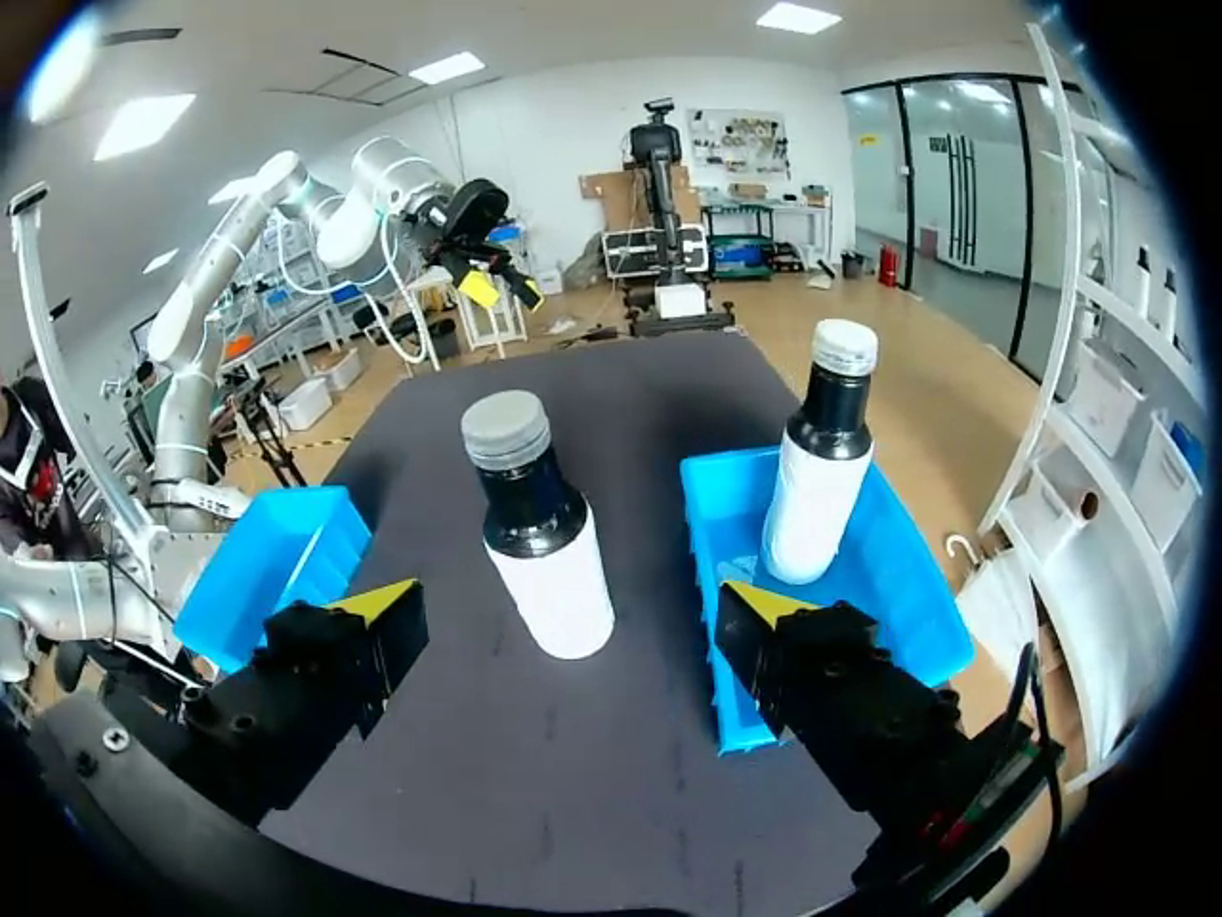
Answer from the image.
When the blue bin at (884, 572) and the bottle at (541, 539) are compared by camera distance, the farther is the blue bin.
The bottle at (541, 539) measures six centimetres across.
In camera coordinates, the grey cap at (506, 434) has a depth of seventeen centimetres.
